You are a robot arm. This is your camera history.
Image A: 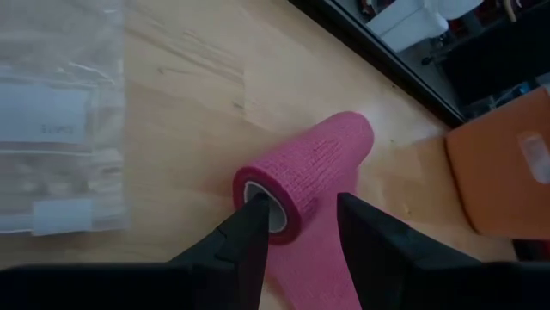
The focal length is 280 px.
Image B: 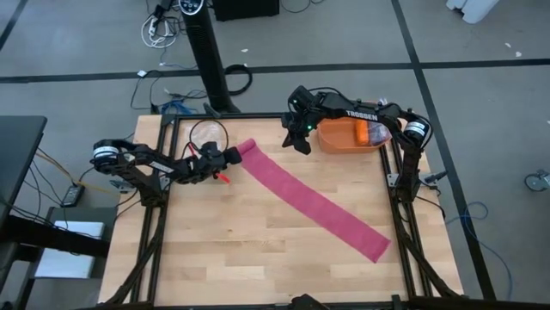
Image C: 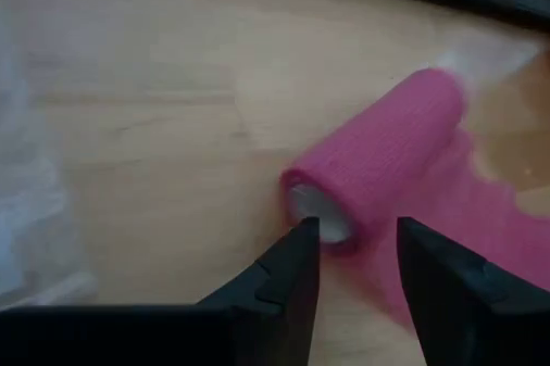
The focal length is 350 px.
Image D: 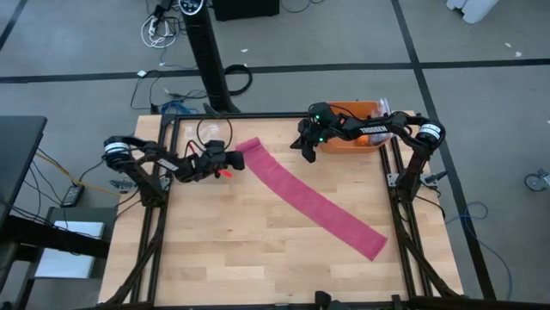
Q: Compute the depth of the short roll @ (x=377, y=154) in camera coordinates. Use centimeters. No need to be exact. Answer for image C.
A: about 13 cm
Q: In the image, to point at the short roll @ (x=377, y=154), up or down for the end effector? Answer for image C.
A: up
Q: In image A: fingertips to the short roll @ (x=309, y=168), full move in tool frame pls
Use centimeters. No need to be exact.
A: right 0 cm, up 1 cm, forward 2 cm
